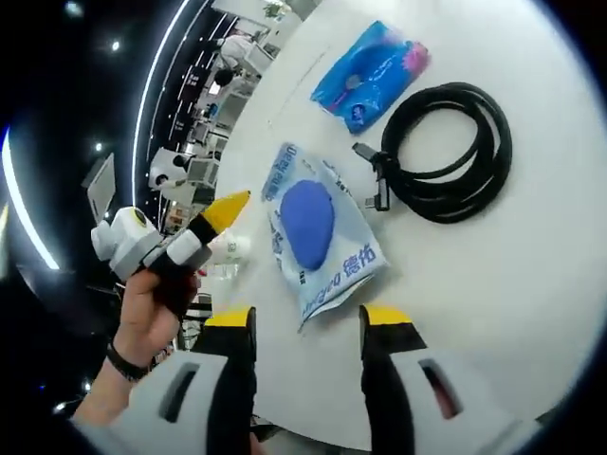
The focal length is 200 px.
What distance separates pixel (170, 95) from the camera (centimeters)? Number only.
330.8

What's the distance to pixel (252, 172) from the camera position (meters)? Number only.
0.433

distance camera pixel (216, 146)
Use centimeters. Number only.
314.5

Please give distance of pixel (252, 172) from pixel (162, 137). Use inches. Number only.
216.1

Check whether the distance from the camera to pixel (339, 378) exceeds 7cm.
yep

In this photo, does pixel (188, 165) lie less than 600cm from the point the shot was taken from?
yep

